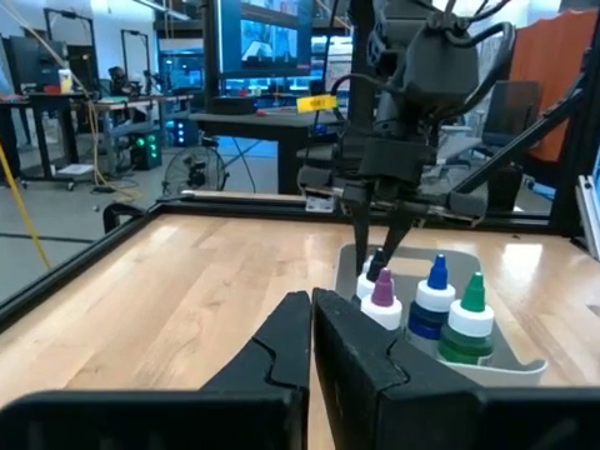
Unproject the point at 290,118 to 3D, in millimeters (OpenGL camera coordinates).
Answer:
(-31, 315, -1201)

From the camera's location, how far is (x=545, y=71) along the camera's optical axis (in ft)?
11.301

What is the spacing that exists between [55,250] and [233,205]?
7.032 ft

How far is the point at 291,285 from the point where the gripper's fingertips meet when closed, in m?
0.411

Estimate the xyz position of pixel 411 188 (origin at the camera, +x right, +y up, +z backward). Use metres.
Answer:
(0.102, 0.034, -0.382)

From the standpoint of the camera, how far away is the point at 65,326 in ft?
1.334

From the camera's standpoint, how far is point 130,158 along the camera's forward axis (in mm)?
4266

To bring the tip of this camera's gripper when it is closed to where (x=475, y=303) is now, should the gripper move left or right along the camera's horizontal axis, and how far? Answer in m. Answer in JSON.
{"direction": "right", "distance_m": 0.116}

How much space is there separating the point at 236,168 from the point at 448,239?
10.009ft

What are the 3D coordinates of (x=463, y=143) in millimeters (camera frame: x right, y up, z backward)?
(448, 227, -1157)

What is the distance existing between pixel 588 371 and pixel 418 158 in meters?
0.252

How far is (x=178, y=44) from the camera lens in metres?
4.619

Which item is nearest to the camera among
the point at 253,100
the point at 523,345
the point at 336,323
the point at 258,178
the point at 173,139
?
the point at 336,323

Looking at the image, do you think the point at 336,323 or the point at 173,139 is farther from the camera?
the point at 173,139

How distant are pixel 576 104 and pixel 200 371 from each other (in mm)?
679

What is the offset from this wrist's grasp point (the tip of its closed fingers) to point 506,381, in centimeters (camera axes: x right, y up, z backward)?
(12.6, -7.7, -15.0)

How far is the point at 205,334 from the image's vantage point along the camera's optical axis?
408mm

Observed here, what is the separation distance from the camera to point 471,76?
1.132ft

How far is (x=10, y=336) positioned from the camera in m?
0.385

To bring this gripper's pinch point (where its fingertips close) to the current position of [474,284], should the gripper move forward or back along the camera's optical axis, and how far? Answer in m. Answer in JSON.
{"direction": "forward", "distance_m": 0.171}

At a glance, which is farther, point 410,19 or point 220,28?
point 220,28

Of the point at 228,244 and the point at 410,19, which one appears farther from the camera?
the point at 228,244

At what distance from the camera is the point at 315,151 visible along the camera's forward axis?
1.074 meters

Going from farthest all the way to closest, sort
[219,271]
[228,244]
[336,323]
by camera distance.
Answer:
[228,244], [219,271], [336,323]

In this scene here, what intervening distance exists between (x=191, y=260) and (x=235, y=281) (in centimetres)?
9.2

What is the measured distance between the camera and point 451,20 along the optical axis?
0.358 meters

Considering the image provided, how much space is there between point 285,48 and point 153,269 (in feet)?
3.934
